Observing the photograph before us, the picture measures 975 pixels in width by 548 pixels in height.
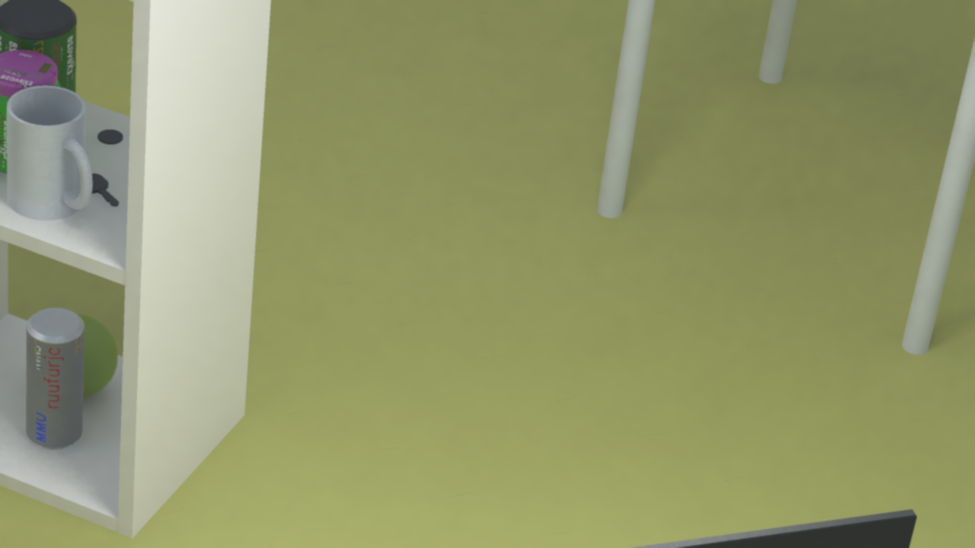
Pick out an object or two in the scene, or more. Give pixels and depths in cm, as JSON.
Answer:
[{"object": "coin", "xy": [110, 136], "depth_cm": 250.7}]

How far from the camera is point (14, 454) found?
2.57 meters

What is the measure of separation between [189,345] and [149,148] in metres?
0.28

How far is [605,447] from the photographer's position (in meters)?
2.69

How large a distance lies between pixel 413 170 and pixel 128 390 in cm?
71.9

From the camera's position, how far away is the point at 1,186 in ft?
7.97

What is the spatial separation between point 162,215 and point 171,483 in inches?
13.00

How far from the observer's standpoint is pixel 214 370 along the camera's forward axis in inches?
100.93

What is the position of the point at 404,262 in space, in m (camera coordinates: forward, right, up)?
(2.911, -0.089, 0.012)

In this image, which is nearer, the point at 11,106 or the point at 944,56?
the point at 11,106

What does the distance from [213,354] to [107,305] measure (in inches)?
11.20

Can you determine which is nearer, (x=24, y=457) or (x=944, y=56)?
(x=24, y=457)

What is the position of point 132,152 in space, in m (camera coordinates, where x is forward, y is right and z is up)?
(2.271, -0.296, 0.101)

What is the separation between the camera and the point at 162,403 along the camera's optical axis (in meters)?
2.47

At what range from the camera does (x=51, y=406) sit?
254.4 centimetres

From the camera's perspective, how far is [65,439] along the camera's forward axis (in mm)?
2572

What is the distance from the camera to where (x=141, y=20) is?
2.19m

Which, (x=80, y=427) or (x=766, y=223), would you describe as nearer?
(x=80, y=427)
